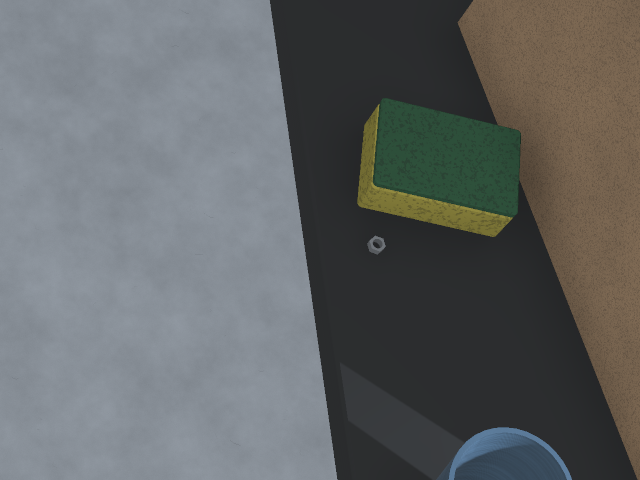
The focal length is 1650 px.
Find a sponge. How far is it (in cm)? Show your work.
Position in the image: (439, 168)
Edges: (362, 149), (518, 185)
Size in the image = √((518 − 362)² + (185 − 149)²) = 160 px
Actual size ≈ 10.2 cm
Depth = focal length × actual size ÷ size in the image = 1650 × 10.2 ÷ 160 = 105.2 cm
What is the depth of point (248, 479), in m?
1.842
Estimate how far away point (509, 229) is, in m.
1.085
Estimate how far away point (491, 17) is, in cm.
109.8
